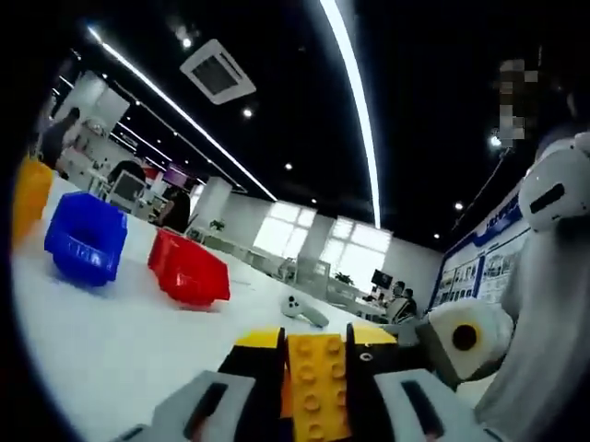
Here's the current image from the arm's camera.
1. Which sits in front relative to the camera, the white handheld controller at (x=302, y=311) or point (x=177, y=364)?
Point (x=177, y=364)
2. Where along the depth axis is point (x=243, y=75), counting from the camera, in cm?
152.3 cm
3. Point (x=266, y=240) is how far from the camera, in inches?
219.1 in
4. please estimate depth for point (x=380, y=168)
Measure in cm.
289.9 cm
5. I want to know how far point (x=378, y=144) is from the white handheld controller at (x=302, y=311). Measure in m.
2.663 m
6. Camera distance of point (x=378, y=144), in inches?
95.4 in
